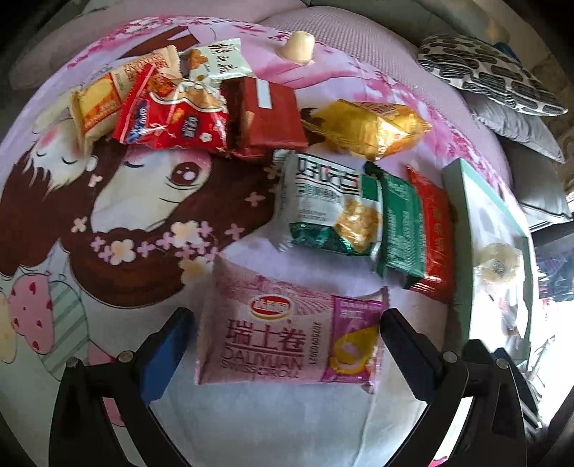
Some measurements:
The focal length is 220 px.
### Locate a red packet and estimate the distance from the camera (mm). Answer "None" if you can't see it.
<434, 230>, 155 millimeters

### Find a gold packet and give the pixel. Answer "None" if you can't see it.
<370, 128>

### is there a pink cartoon-print sheet here
True or false?
true

### Locate the pink Swiss roll packet with one point. Answer "None" if you can't see it.
<287, 338>

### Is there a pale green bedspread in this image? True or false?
false

